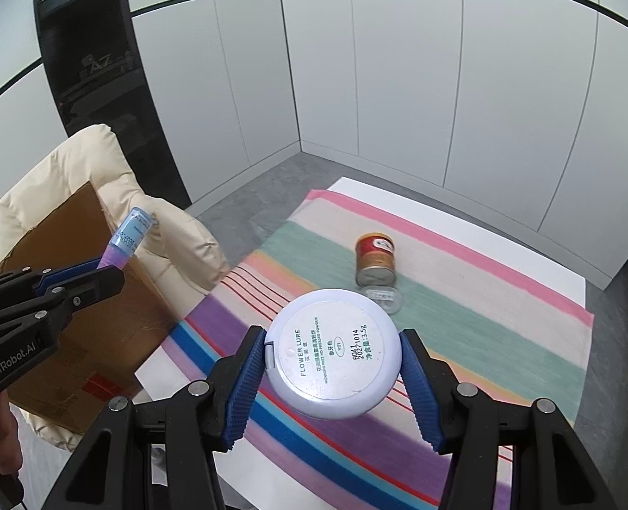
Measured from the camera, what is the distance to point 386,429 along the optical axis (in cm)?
26.3

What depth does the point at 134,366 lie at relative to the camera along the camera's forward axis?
34.2 cm

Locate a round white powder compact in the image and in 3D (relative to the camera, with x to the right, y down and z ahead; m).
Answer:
(333, 353), at (0.007, 0.037, 0.104)

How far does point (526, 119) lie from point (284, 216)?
1.073m

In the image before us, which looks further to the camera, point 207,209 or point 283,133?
point 283,133

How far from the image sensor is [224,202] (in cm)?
140.8

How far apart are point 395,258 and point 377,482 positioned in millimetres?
317

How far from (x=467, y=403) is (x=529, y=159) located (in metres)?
1.097

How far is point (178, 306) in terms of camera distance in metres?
0.471

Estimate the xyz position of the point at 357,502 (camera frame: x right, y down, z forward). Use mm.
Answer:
(41, 256, 209)

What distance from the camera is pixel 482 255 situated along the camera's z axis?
0.410m

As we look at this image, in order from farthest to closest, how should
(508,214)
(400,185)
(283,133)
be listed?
1. (283,133)
2. (400,185)
3. (508,214)

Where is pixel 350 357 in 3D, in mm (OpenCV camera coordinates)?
(14, 39, 102)

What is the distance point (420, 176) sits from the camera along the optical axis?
1204mm

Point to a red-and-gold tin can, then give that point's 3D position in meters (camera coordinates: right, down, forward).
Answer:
(376, 258), at (0.080, 0.004, 0.363)

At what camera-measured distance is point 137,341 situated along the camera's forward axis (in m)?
0.333

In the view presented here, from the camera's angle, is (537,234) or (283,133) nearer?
(537,234)

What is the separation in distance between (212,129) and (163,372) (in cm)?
116.0

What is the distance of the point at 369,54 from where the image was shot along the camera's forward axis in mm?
962
